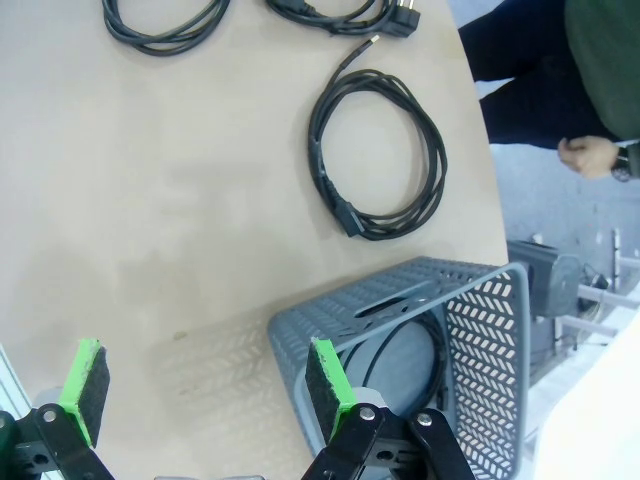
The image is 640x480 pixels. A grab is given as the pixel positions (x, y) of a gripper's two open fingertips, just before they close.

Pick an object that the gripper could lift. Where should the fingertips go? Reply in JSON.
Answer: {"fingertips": [[309, 216], [344, 172]]}

